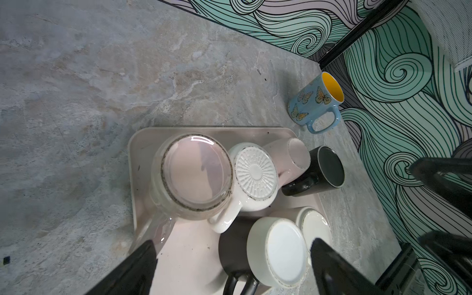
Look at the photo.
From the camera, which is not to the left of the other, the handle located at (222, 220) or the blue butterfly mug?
the blue butterfly mug

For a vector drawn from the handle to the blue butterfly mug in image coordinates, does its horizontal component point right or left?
right

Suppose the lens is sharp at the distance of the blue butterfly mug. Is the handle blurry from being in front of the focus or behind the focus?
in front of the focus

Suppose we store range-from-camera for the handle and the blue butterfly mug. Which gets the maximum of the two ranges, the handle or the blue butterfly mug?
the blue butterfly mug

